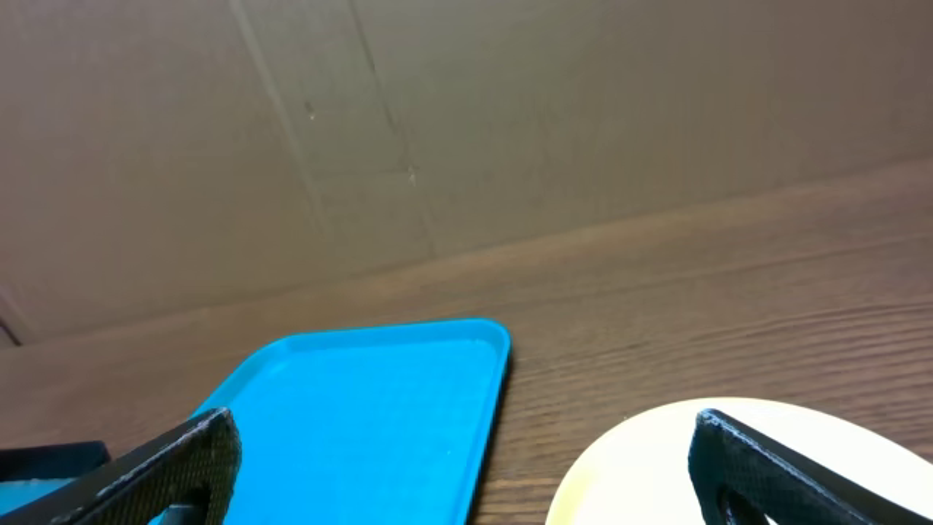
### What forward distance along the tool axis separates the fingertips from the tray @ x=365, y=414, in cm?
23.2

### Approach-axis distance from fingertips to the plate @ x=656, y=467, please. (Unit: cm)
12.1

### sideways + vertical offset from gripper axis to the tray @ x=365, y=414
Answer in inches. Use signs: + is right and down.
-3.3, 8.2

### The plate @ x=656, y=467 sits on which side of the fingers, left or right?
right

